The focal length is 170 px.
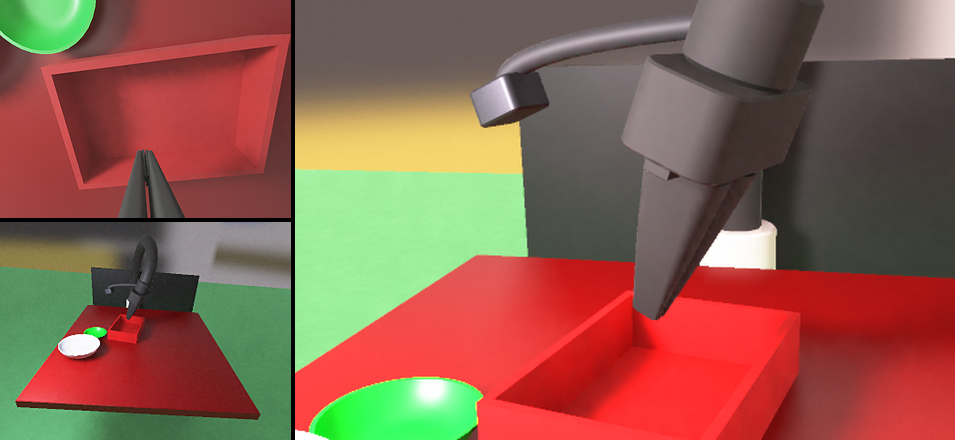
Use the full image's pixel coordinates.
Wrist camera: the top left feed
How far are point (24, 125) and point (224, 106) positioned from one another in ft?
0.808

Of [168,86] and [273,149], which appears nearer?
[168,86]

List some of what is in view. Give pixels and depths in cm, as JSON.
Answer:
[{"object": "tray", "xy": [170, 109], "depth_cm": 21.1}]

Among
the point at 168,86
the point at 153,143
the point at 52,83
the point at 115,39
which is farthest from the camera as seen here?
the point at 153,143

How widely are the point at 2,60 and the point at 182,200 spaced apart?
302 millimetres

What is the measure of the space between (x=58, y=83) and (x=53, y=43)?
0.137 feet

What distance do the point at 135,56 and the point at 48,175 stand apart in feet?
0.699

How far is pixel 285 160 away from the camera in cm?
25.4

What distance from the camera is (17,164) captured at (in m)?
0.229

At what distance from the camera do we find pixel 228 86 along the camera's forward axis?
205 millimetres

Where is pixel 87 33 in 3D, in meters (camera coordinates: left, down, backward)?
(0.060, -0.078, -0.176)

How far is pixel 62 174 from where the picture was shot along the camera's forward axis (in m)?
0.241

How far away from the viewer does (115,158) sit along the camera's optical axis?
0.751 ft

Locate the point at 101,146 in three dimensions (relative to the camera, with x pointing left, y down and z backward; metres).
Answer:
(0.057, 0.050, -0.224)

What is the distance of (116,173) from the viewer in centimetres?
20.2

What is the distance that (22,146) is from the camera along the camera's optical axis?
0.220 meters

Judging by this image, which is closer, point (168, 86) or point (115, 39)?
point (115, 39)

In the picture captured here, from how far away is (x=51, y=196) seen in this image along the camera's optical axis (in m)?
0.255
